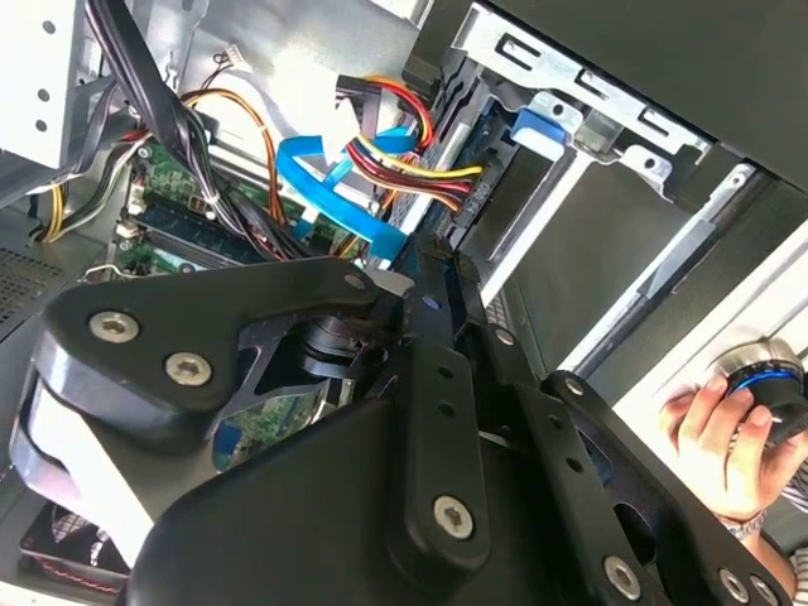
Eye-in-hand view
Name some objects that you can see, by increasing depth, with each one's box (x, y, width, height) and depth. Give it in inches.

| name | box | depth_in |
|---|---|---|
| blue flat cable | [276, 129, 141, 131] | 6.7 |
| black cable bundle | [71, 83, 46, 91] | 8.8 |
| black cable bundle | [86, 0, 227, 260] | 8.9 |
| green motherboard | [110, 143, 238, 132] | 12.1 |
| black cable bundle | [62, 144, 68, 88] | 12.6 |
| green motherboard | [215, 390, 106, 81] | 17.4 |

